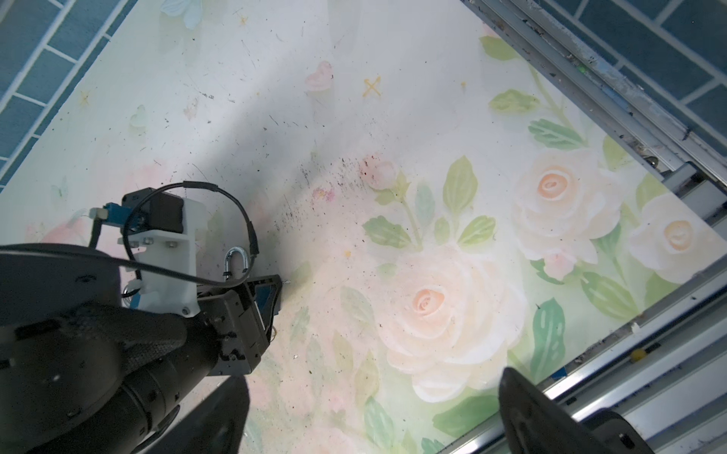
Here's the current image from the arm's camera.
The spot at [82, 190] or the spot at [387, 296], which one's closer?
The spot at [387, 296]
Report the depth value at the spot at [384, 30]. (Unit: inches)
11.3 inches
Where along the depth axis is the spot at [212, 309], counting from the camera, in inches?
7.6 inches
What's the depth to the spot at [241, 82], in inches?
13.2 inches
